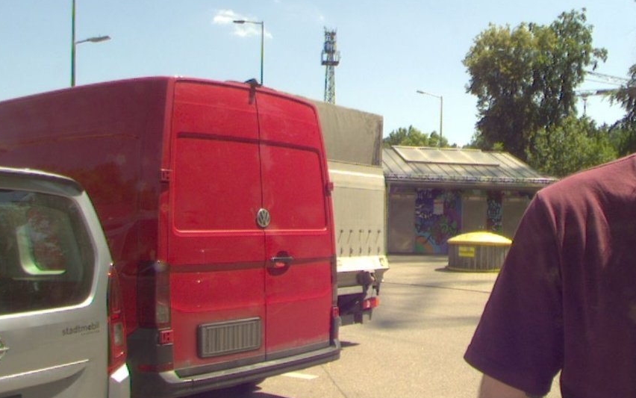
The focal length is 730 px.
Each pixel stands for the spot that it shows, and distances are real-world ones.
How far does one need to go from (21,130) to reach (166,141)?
184 centimetres

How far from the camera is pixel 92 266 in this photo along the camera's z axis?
12.7 ft

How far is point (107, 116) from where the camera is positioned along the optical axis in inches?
215

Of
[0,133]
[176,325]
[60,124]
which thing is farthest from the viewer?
[0,133]

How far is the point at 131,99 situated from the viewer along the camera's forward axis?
532 centimetres

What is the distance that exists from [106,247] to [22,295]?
1.88 ft

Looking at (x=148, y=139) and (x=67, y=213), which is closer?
(x=67, y=213)

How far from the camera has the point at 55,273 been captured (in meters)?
3.77

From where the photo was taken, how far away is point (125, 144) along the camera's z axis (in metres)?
5.29

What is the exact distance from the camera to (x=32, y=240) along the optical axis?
12.0ft

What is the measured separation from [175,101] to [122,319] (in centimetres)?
164

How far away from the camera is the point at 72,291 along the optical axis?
12.8 ft

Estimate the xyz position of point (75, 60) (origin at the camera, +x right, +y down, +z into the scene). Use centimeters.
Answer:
(-932, -495, 2820)

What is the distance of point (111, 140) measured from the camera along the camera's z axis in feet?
17.8

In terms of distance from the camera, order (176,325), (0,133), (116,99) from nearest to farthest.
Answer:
1. (176,325)
2. (116,99)
3. (0,133)

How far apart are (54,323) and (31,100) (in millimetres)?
3059

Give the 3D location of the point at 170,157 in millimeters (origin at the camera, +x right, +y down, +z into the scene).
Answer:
(-1053, -262, 5064)

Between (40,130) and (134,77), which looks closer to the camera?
(134,77)

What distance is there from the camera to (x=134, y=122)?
17.2ft

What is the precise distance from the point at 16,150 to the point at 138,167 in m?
1.69

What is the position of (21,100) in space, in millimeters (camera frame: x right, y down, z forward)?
(-2508, -775, 6273)

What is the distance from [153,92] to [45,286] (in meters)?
1.86

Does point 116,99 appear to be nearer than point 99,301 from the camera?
No
